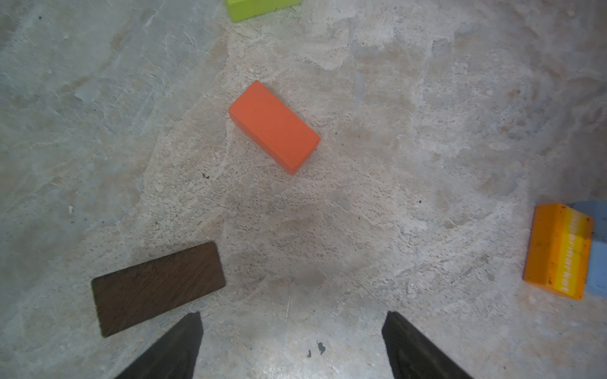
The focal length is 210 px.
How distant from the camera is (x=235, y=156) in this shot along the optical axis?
0.511 ft

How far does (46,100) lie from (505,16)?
1.238 feet

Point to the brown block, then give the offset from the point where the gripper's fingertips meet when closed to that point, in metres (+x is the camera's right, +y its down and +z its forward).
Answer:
[157,287], offset (-0.080, -0.003, 0.032)

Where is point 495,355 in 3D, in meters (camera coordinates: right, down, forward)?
(0.143, 0.101, 0.150)

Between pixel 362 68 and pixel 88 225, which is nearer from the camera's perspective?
pixel 88 225

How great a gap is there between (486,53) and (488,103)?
44 mm

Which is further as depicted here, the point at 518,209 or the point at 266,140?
the point at 518,209

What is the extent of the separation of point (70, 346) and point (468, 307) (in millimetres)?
267

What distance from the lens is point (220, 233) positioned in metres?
0.147

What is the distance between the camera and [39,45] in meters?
0.157

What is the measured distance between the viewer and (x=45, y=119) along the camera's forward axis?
0.150 m

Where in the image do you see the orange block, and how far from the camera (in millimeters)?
(274, 127), 145 millimeters

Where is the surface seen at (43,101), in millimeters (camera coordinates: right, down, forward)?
(-178, -68, 151)

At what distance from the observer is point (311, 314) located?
0.144 meters

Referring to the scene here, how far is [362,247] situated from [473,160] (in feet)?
0.372

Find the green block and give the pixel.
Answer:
(260, 8)

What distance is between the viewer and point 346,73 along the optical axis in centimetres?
17.2

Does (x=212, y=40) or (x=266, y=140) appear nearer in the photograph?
(x=266, y=140)

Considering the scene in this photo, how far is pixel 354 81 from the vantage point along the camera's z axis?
0.561 feet

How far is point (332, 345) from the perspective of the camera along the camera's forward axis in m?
0.143
